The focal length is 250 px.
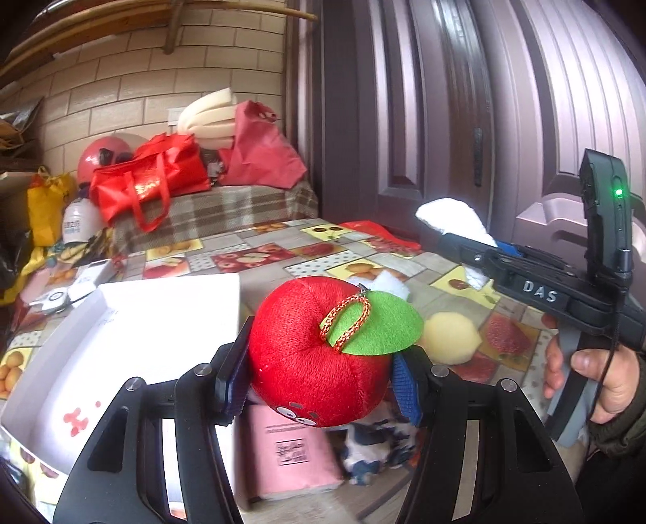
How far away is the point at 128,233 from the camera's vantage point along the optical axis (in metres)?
0.613

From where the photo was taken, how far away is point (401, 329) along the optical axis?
0.296 ft

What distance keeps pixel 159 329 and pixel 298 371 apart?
0.911 ft

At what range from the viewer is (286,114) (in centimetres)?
96.1

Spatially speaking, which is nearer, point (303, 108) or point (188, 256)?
point (188, 256)

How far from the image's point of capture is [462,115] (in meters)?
0.453

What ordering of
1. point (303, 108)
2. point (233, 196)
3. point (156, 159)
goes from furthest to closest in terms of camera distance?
point (303, 108) > point (233, 196) > point (156, 159)

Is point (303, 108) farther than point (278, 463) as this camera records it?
Yes

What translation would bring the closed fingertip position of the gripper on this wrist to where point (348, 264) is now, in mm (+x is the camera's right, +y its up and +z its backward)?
(56, 35, -345)

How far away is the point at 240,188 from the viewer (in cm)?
77.9

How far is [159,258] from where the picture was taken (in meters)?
0.516

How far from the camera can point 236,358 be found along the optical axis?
8.3 centimetres

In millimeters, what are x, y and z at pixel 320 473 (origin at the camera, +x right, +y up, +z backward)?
(1, -124, -109)

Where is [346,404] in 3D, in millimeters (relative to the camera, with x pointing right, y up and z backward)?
(10, -51, -80)

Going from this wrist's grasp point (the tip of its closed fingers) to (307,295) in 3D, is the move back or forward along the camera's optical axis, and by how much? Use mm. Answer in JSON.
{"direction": "back", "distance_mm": 34}

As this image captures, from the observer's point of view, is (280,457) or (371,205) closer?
(280,457)

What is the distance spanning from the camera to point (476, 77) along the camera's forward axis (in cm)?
38.2

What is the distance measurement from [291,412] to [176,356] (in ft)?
0.684

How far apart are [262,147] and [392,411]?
32.99 inches

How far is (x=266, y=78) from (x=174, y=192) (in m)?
0.804

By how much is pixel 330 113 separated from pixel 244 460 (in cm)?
101.7

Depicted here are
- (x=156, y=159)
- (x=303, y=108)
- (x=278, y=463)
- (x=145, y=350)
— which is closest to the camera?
(x=278, y=463)

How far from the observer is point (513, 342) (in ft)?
0.754

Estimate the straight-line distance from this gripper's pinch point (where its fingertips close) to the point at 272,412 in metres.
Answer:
0.078

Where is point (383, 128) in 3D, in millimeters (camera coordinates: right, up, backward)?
(246, 520, -829)

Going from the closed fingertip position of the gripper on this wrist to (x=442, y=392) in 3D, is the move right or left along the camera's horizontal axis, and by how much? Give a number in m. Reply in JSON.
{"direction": "right", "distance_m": 0.039}

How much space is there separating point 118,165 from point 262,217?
54.0cm
